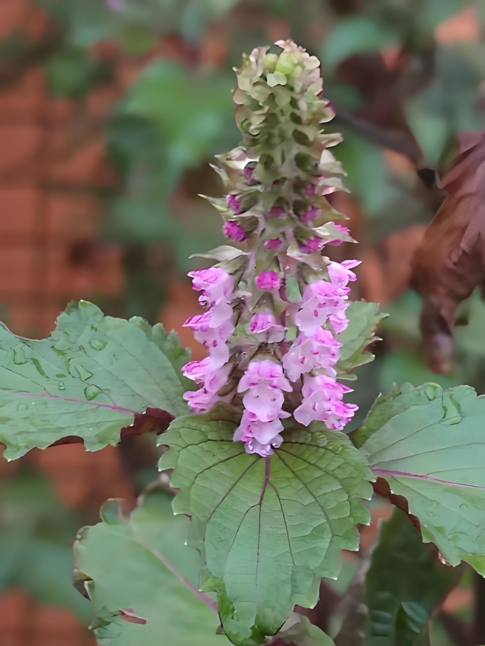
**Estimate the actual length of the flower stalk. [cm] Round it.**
I'd say 8 cm.

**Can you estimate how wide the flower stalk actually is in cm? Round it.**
Around 3 cm, I'd say.

